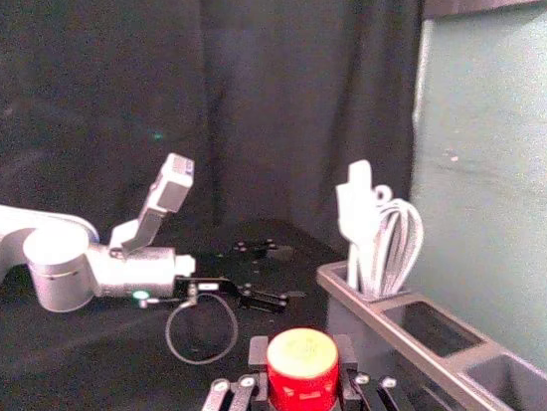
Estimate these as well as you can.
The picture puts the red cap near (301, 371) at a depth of 144 millimeters.
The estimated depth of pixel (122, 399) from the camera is 408 millimeters.
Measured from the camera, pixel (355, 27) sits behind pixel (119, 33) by 150 millimeters.
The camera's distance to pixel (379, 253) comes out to 342 millimeters.
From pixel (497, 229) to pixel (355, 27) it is 531 millimeters.
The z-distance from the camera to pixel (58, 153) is 745 millimeters.
